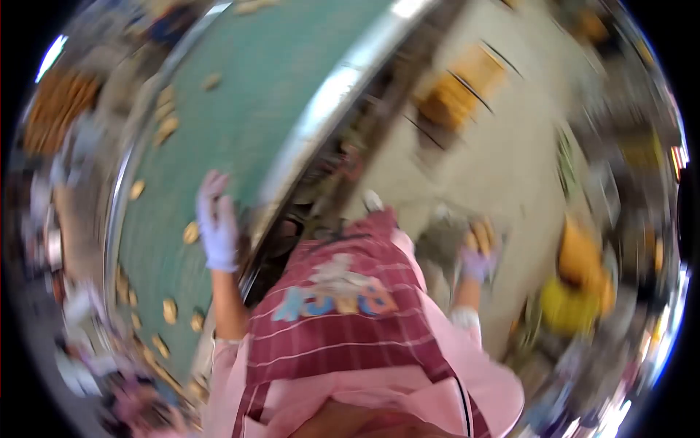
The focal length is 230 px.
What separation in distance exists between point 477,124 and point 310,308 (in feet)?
5.589

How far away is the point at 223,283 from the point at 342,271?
0.657ft

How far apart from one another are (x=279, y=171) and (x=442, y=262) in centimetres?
82.4

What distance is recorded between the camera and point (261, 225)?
408mm

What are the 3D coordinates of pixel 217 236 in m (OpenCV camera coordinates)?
(-0.205, 0.027, 0.304)

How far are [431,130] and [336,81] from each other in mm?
1089

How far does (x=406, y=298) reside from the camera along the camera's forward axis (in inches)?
9.63

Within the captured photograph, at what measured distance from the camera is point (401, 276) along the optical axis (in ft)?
0.913

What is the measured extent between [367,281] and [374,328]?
7.5 centimetres

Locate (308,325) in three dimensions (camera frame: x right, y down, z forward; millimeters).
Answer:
(-44, 110, 213)

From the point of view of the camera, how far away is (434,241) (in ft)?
3.655

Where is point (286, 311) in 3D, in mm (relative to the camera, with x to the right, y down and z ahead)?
(-76, 107, 241)

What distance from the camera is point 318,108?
0.398 metres

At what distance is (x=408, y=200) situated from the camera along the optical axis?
1.405 m

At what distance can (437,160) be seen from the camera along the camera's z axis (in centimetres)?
137.5

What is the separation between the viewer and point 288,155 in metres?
0.424

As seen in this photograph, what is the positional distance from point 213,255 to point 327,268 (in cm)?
18.9

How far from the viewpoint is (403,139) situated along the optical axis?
138.3 centimetres
